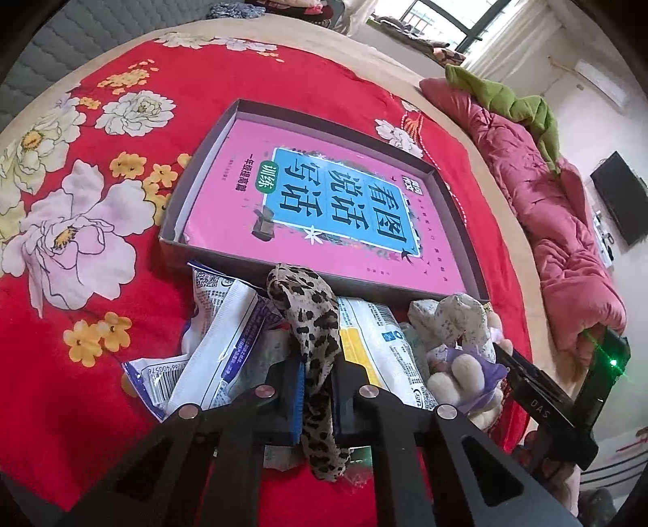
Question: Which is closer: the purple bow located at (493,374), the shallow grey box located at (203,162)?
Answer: The purple bow

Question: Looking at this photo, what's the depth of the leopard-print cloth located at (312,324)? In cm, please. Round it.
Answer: Approximately 10 centimetres

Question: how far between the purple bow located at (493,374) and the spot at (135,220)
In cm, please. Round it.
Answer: Approximately 28 centimetres

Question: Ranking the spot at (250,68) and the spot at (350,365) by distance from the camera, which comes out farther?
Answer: The spot at (250,68)

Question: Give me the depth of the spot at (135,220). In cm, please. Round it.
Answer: Approximately 15 centimetres

